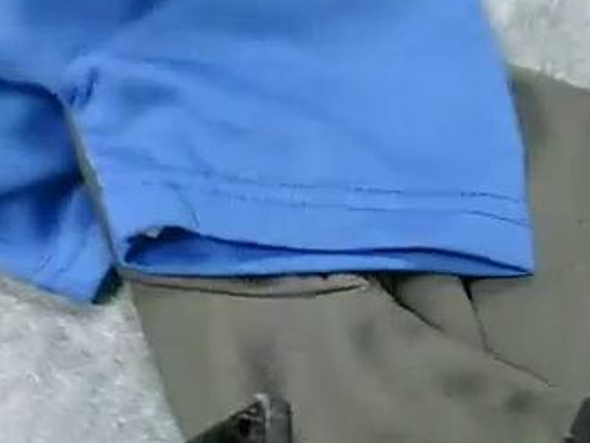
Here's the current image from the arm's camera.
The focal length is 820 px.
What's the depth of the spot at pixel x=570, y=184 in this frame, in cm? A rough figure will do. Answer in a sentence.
In camera coordinates, the spot at pixel x=570, y=184 has a depth of 23 centimetres.
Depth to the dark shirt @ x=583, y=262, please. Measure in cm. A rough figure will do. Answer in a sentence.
The estimated depth of the dark shirt @ x=583, y=262 from the camera is 22 centimetres.
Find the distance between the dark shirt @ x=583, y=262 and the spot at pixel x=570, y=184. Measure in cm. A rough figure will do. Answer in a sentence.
The vector from the dark shirt @ x=583, y=262 to the spot at pixel x=570, y=184 has a length of 2 centimetres.
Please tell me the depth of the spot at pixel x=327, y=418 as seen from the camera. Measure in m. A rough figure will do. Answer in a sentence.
Seen from the camera, the spot at pixel x=327, y=418 lies at a depth of 0.20 metres.
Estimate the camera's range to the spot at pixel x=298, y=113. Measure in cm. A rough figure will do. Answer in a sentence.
The range from the camera to the spot at pixel x=298, y=113 is 22 centimetres.
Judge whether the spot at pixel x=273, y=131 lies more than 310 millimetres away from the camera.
No
